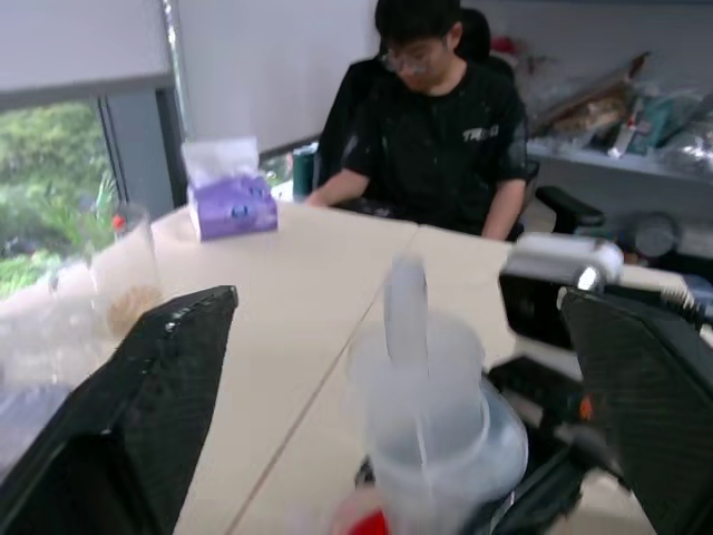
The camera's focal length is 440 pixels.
Q1. Identify whichever of the person near column 446, row 134 and pixel column 576, row 482 lies farther from the camera. Tell me briefly.
A1. Probably the person near column 446, row 134.

Q2. I wonder if pixel column 498, row 185 is further away from the camera than pixel column 576, row 314.
A2. yes

Q3. What's the distance from my viewpoint to pixel column 127, row 396, in centimetres? No need to be exact. Tell me briefly.
A3. That's 6 cm.

Q4. Along the viewing direction, how far away is pixel column 25, row 407, in centimetres? No need to be exact. Tell me briefly.
A4. It's roughly 25 cm from the lens.

